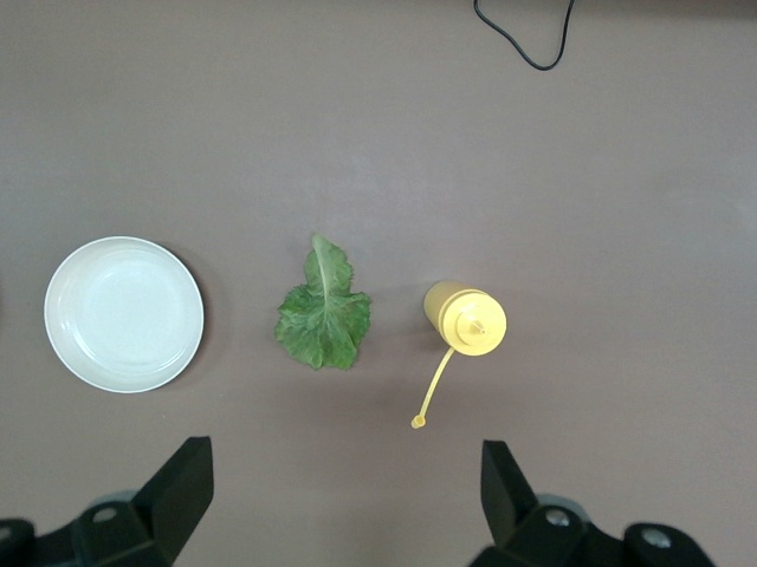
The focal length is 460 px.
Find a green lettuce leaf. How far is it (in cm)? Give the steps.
Position in the image: (324, 321)
Edge pixels: (302, 363), (349, 266)
Span in the image = √((349 - 302)² + (363 - 266)²) = 108 px
Real span ≈ 13.8 cm
Depth = focal length × real span / span in the image = 460 × 13.8 / 108 = 58.8 cm
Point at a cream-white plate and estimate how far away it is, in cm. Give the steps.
Position in the image: (124, 318)
Edge pixels: (45, 314), (202, 314)
Span in the image = 202 - 45 = 157 px
Real span ≈ 19.5 cm
Depth = focal length × real span / span in the image = 460 × 19.5 / 157 = 57.1 cm
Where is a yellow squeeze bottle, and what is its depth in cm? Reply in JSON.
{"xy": [466, 315], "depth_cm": 42.2}
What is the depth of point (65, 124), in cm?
57.6
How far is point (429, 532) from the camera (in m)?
0.62
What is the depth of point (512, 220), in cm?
59.6
